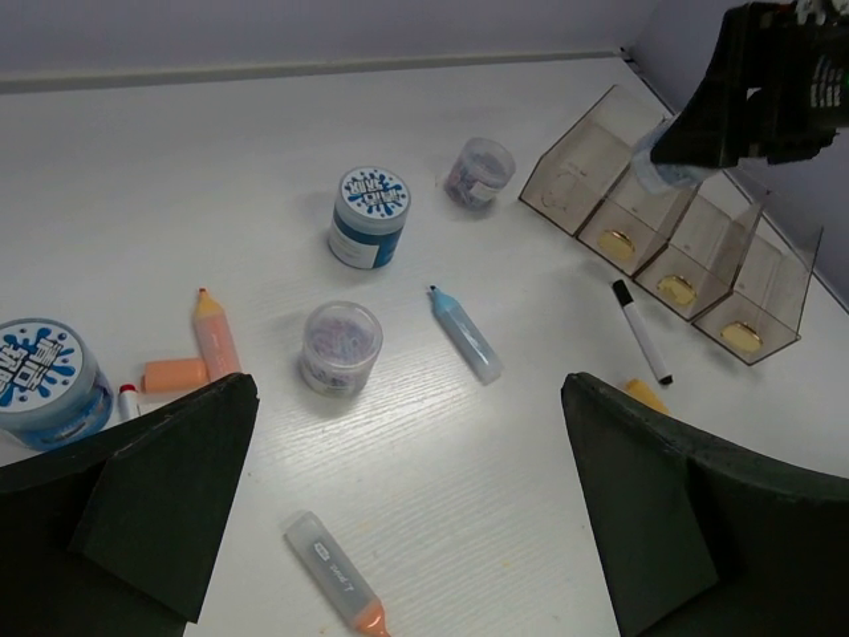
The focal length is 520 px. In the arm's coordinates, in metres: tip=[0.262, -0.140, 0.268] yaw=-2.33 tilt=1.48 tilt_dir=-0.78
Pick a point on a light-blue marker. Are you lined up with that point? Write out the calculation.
Light-blue marker: at (449, 312)
Going straight down, the gripper lands at: (327, 547)
Offset right in the picture ≈ 0.089 m
Offset up in the picture ≈ 0.204 m
Picture right, in the arm's axes = (cos(yaw), sin(yaw)) = (cos(-2.33), sin(-2.33)) = (-0.688, -0.725)
Picture up, in the arm's axes = (-sin(yaw), cos(yaw)) = (0.725, -0.688)
Move = offset right * picture right + offset up * picture up = 0.089 * (-0.688, -0.725) + 0.204 * (0.725, -0.688) = (0.087, -0.205) m
Goal = tip + move = (0.262, -0.140) + (0.087, -0.205) = (0.349, -0.345) m
Distance to move = sqrt(0.087^2 + (-0.205)^2) = 0.223 m
Lined up (within 0.02 m)? 0.223 >= 0.02, so no
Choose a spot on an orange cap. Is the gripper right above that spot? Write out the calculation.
Orange cap: at (181, 374)
Going straight down, the gripper lands at: (327, 547)
Offset right in the picture ≈ -0.117 m
Offset up in the picture ≈ 0.108 m
Picture right, in the arm's axes = (cos(yaw), sin(yaw)) = (cos(-2.33), sin(-2.33)) = (-0.688, -0.725)
Picture up, in the arm's axes = (-sin(yaw), cos(yaw)) = (0.725, -0.688)
Move = offset right * picture right + offset up * picture up = -0.117 * (-0.688, -0.725) + 0.108 * (0.725, -0.688) = (0.159, 0.011) m
Goal = tip + move = (0.262, -0.140) + (0.159, 0.011) = (0.421, -0.129) m
Distance to move = sqrt(0.159^2 + 0.011^2) = 0.159 m
Lined up (within 0.02 m)? 0.159 >= 0.02, so no
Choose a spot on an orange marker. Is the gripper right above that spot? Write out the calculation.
Orange marker: at (214, 335)
Going straight down, the gripper lands at: (327, 547)
Offset right in the picture ≈ -0.102 m
Offset up in the picture ≈ 0.146 m
Picture right, in the arm's axes = (cos(yaw), sin(yaw)) = (cos(-2.33), sin(-2.33)) = (-0.688, -0.725)
Picture up, in the arm's axes = (-sin(yaw), cos(yaw)) = (0.725, -0.688)
Move = offset right * picture right + offset up * picture up = -0.102 * (-0.688, -0.725) + 0.146 * (0.725, -0.688) = (0.176, -0.026) m
Goal = tip + move = (0.262, -0.140) + (0.176, -0.026) = (0.438, -0.166) m
Distance to move = sqrt(0.176^2 + (-0.026)^2) = 0.178 m
Lined up (within 0.02 m)? 0.178 >= 0.02, so no
